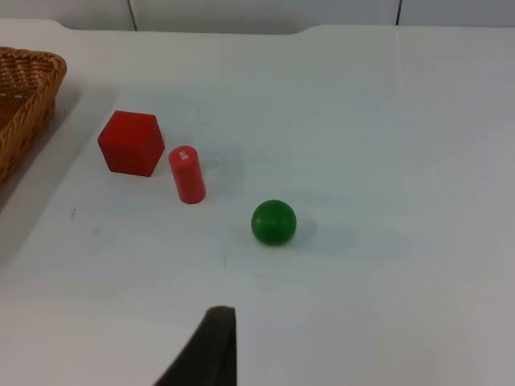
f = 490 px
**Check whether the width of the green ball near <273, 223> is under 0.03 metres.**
no

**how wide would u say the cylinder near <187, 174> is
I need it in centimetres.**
2.8 centimetres

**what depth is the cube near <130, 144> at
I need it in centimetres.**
50.8 centimetres

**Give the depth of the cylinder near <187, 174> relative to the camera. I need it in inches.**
18.9 inches

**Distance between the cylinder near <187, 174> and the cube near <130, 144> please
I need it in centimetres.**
7.5 centimetres

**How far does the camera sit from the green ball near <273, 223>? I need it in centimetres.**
45.3 centimetres

